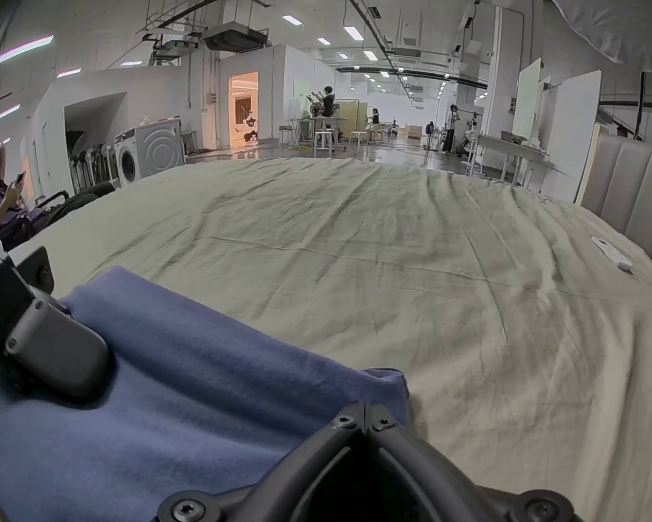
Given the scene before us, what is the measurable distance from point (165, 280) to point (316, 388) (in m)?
0.212

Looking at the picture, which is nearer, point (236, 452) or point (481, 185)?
point (236, 452)

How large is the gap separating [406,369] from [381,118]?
743.9 cm

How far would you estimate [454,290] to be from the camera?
224 mm

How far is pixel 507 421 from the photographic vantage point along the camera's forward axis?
10.7 cm

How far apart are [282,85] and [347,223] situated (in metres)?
7.331

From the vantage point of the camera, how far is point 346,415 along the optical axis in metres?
0.080

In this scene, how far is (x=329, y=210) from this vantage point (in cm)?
40.8

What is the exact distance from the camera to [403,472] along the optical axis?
0.172ft

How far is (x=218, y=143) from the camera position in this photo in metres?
6.848

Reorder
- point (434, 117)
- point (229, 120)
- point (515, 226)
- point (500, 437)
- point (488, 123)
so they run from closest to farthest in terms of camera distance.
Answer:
point (500, 437), point (515, 226), point (488, 123), point (434, 117), point (229, 120)

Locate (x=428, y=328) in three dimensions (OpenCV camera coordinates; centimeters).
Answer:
(7.8, 5.1, 18.2)

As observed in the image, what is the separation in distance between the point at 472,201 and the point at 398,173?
0.273 meters

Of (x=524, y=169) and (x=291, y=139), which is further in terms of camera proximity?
(x=291, y=139)

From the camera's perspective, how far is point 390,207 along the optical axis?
0.426 meters

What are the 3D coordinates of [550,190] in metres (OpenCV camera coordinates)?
(2.569, -0.952, 2.176)

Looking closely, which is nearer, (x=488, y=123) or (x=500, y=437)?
(x=500, y=437)

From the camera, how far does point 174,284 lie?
238 mm

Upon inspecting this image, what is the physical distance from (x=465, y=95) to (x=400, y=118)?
191.8 cm

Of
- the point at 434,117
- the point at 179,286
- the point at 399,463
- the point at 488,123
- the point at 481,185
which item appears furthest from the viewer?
the point at 434,117

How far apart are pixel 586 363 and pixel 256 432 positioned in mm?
263

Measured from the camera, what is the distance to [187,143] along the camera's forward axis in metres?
6.236

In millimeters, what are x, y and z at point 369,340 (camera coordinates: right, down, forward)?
(30, 56, 174)
